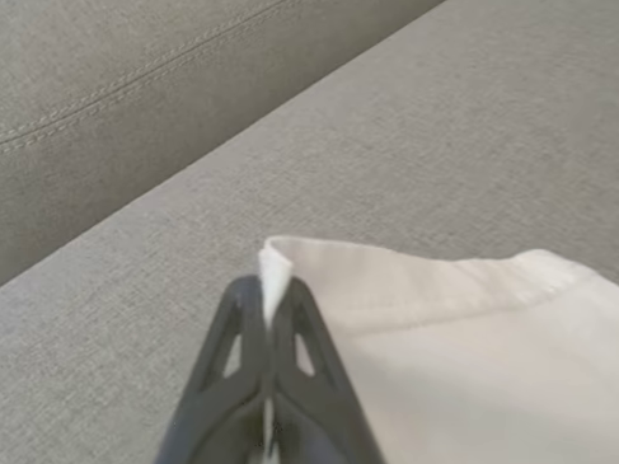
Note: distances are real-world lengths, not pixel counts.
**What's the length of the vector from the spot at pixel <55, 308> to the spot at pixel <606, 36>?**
306 millimetres

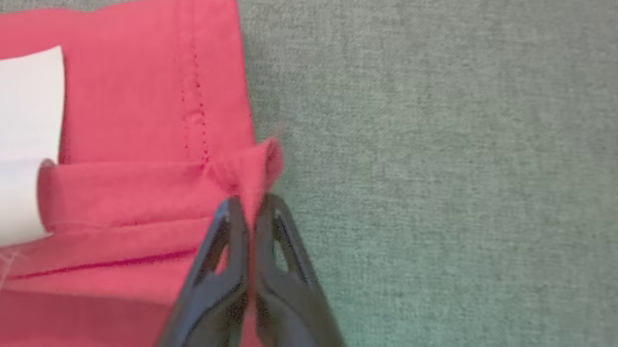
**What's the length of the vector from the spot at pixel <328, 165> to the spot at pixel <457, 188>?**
39 millimetres

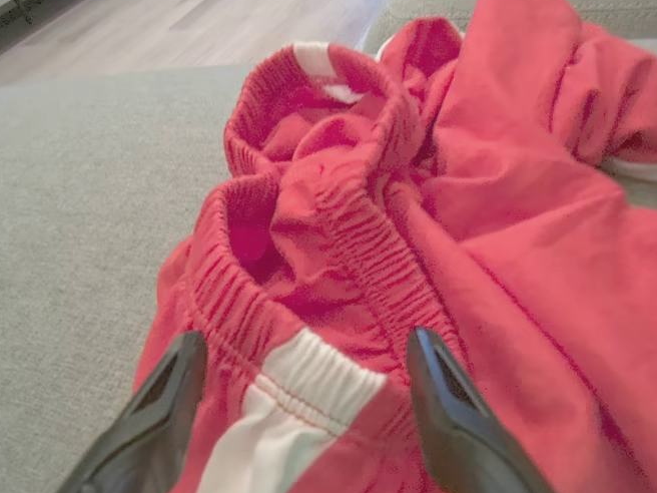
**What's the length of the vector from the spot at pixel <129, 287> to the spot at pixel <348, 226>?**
102 millimetres

